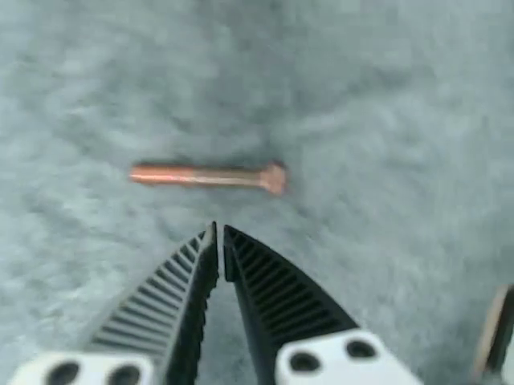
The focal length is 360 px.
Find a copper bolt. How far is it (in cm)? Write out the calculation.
Pixel: (205, 175)
Opposite edges: (131, 167), (286, 179)
Apparent size = sqrt((286 - 131)^2 + (179 - 167)^2) = 155 px
True size ≈ 7.7 cm
Distance from the camera = focal length * true size / apparent size = 360 * 7.7 / 155 = 17.9 cm
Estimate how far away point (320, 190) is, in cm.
18.2
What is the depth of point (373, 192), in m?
0.181
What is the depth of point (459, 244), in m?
0.185
